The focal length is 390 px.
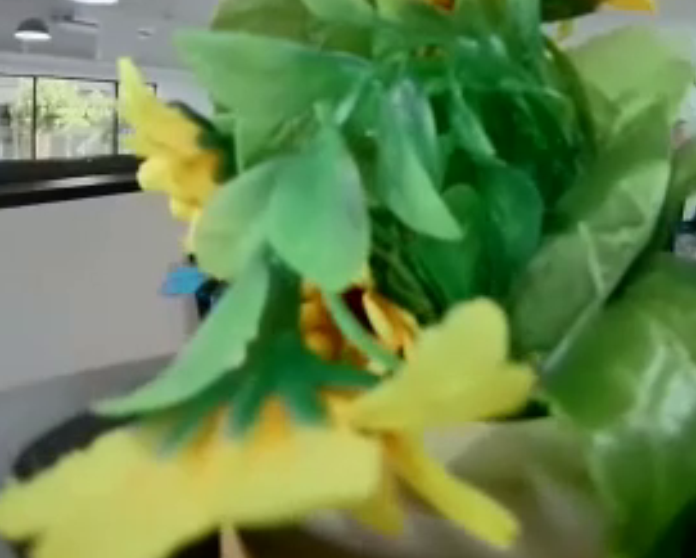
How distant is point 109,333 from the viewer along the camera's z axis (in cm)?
48.4

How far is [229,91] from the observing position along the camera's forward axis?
0.307 feet

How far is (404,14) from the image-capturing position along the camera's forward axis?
0.080m

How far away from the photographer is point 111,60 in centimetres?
491.6

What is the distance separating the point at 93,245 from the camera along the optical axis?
1.451 ft

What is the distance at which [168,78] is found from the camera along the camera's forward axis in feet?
18.870

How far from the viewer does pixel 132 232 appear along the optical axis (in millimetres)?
478

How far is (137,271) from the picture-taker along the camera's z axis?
497mm

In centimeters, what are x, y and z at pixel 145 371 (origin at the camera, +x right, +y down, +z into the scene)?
(-26.5, 12.8, 51.9)

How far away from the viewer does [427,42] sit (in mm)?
81
